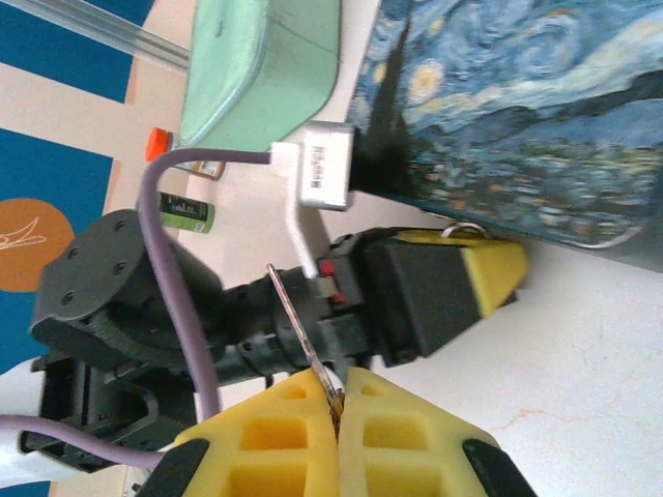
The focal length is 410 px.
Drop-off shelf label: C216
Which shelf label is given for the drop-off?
C216
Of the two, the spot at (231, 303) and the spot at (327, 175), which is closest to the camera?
the spot at (327, 175)
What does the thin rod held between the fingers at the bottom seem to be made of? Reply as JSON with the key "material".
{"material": "metal"}
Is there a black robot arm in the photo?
Yes, there is a black robot arm in view.
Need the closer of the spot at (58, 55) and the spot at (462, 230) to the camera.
the spot at (462, 230)
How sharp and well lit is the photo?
The photo is brightly lit but grainy and a little soft.
